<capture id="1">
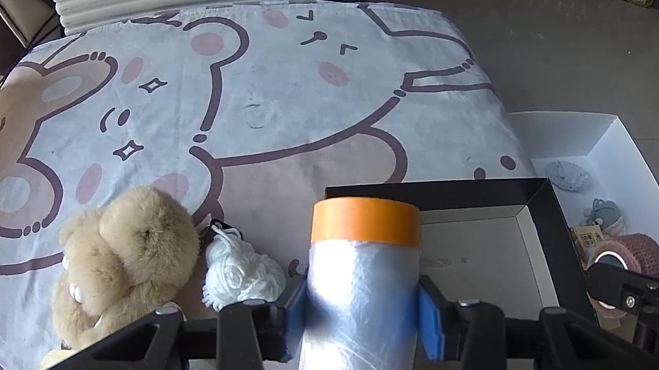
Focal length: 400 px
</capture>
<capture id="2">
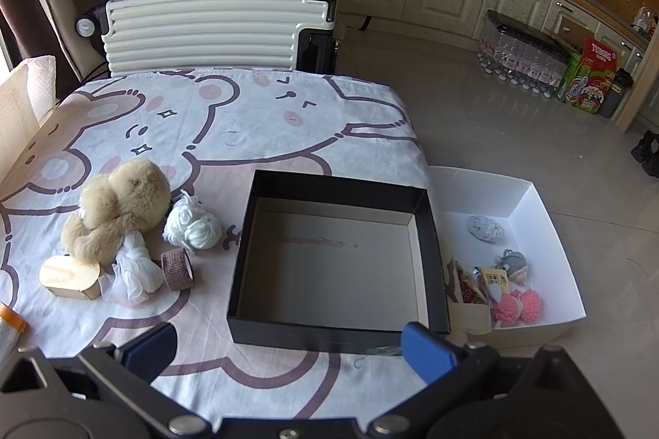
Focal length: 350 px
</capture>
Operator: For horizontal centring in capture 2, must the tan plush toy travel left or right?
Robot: right
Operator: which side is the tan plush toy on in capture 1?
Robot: left
